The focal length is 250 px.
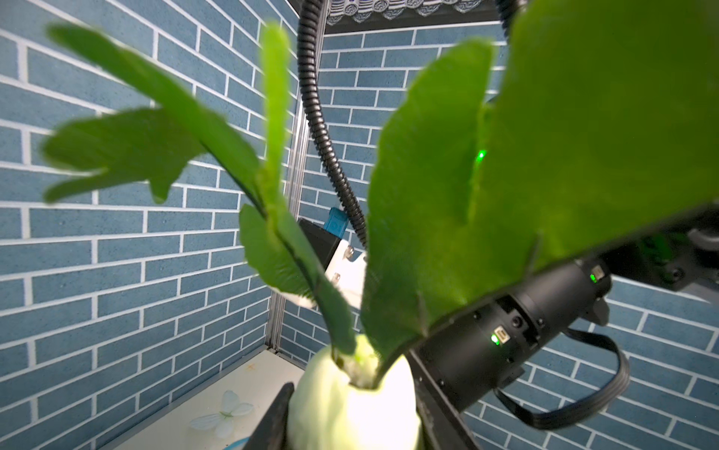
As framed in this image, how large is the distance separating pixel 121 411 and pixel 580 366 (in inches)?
34.68

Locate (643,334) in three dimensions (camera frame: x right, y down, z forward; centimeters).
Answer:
(54.2, 15.0, 46.2)

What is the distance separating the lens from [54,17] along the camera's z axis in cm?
28.8

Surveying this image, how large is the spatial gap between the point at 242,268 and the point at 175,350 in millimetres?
211

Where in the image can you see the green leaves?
(448, 187)

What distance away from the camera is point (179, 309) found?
51.4 centimetres

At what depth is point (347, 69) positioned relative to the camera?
645 mm

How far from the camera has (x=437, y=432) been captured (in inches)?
2.70

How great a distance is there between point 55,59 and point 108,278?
0.271m

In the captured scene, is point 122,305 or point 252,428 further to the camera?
point 252,428

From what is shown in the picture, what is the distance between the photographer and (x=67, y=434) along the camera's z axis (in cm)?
38.8

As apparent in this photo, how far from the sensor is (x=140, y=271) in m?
0.429

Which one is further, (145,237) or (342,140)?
(342,140)

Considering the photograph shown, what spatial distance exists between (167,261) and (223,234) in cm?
12.3

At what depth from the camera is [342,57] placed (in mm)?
647

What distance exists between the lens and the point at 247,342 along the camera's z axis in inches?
28.79

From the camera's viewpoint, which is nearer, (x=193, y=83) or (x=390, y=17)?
(x=193, y=83)

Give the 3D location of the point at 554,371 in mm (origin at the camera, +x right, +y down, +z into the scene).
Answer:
(426, 242, 522)
